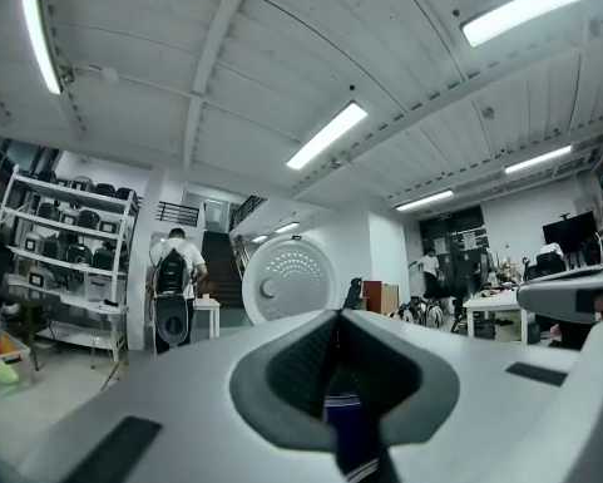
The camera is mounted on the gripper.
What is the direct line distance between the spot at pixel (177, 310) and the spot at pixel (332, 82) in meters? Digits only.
2.64
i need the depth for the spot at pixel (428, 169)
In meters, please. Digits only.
2.74
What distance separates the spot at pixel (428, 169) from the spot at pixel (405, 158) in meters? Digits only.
0.65
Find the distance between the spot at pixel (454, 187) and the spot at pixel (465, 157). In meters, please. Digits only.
1.20
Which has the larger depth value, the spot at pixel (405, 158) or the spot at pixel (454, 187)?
spot at pixel (454, 187)
